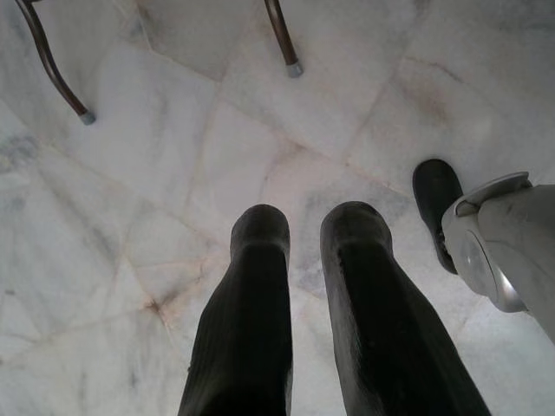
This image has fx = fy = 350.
If I drew a straight line from the spot at 178,320 to the spot at 474,60, how long would it be (inches)? A rough figure will do. Number only. 28
Compared to the spot at 493,274, how much farther from the lens is the spot at 178,320 (inches)? A rough figure will do. Number only. 19
Where along the depth axis is the spot at 474,60, counting from the camera (inches)? A rough figure will do. Number only. 21
Determine the distance from the spot at 32,263 to the spot at 58,238. Answer in inches. A rough figure will do. Number only. 5
Is the spot at 32,263 nearer than 58 in to the camera or not? (yes/no) yes
Give the 3D distance separating the spot at 152,258 and the spot at 493,274. Answer in inches. A rough figure will do. Number only. 25
